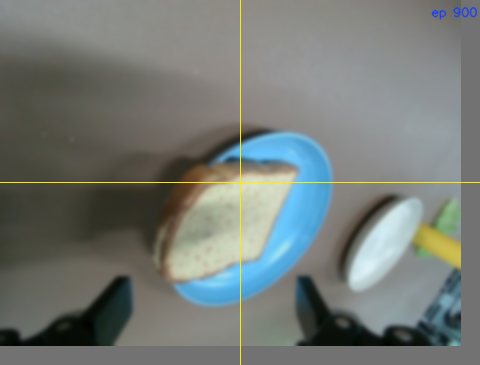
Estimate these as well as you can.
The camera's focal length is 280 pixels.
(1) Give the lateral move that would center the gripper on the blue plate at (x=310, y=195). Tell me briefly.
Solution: 4.0 inches to the right or so.
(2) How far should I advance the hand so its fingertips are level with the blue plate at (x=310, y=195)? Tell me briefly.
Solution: That'd be 6.7 inches.
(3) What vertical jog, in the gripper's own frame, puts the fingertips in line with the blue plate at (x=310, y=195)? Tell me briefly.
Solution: The blue plate at (x=310, y=195) is 1.0 inches up.
